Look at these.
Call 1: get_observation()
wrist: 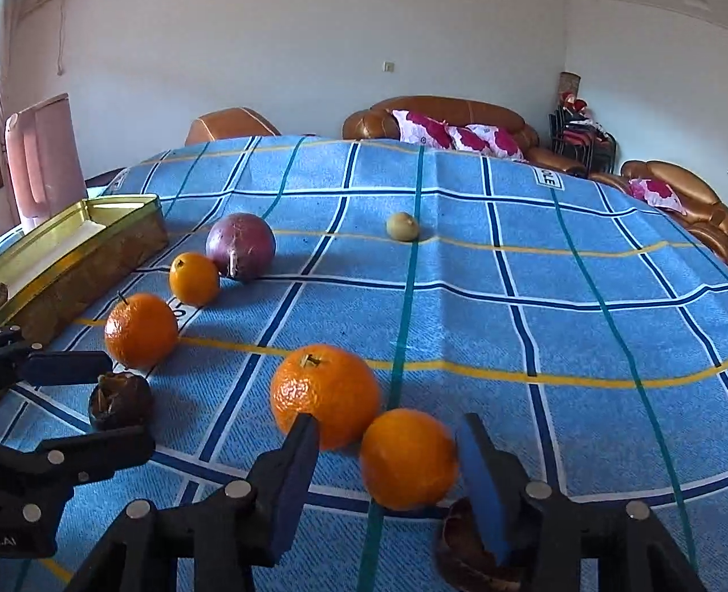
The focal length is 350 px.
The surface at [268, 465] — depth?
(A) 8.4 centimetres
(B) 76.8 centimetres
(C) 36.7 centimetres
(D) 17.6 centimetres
(A)
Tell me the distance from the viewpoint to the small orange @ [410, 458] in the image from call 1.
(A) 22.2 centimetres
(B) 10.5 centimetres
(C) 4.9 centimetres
(B)
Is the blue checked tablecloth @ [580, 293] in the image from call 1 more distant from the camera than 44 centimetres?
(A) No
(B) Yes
(A)
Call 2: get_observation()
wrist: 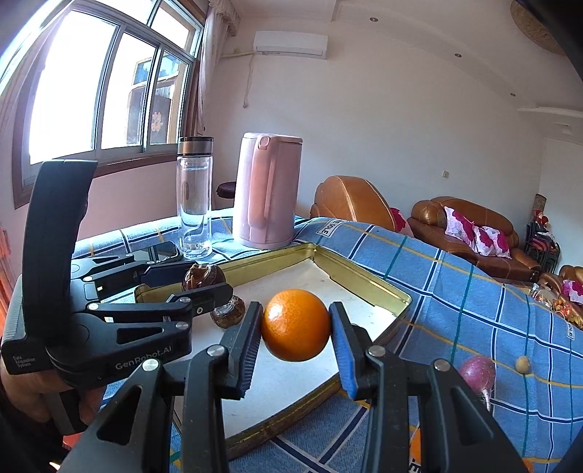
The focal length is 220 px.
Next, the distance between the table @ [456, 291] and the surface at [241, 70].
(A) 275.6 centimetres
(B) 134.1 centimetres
(A)
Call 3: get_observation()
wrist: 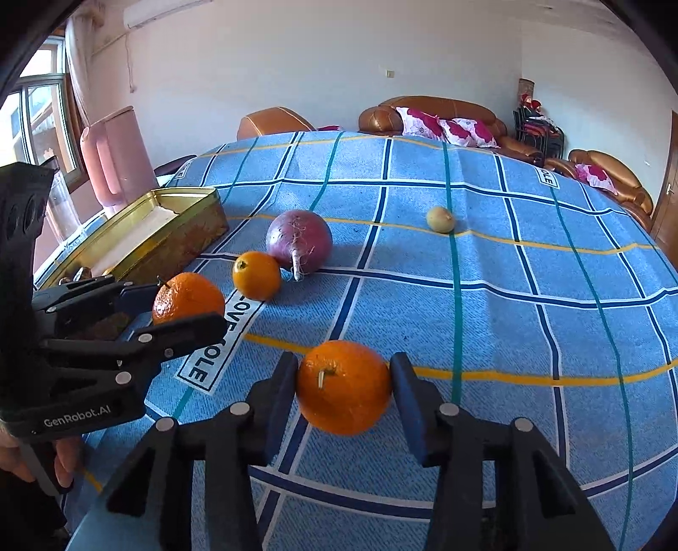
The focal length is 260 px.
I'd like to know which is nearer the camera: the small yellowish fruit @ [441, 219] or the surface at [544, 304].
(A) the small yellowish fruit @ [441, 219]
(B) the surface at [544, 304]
(B)
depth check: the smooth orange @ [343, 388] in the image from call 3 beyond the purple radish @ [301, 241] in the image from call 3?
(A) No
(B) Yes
(A)
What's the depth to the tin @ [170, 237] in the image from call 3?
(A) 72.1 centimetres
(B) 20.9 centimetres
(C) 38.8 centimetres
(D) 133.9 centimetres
(B)
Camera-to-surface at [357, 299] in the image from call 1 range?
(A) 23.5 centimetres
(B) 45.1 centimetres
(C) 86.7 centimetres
(A)
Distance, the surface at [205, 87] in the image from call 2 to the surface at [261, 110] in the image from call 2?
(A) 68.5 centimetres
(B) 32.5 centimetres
(A)
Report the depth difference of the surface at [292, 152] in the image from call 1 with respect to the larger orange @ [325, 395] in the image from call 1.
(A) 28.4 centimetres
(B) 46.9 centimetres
(A)
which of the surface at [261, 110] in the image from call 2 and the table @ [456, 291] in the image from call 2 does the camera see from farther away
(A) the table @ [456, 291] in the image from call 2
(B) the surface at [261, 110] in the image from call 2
(B)
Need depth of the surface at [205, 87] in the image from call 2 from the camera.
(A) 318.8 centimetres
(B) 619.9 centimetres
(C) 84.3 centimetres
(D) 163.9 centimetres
(D)
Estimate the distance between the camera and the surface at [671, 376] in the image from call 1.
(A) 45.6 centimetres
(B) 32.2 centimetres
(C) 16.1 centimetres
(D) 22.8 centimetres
(C)
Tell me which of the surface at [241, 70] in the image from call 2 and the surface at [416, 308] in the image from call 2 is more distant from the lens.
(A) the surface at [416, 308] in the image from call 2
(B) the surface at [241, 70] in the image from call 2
(B)
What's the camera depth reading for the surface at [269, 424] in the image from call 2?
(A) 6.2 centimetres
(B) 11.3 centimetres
(B)
